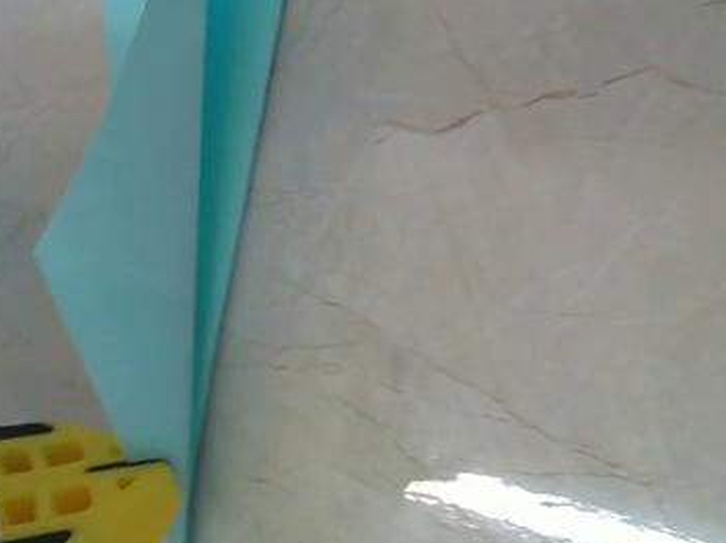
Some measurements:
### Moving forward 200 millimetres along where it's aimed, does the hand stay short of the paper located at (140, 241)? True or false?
false

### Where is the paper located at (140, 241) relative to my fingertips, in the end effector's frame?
61 millimetres to the left, then 29 millimetres down, then 113 millimetres forward

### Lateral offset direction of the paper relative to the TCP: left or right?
left

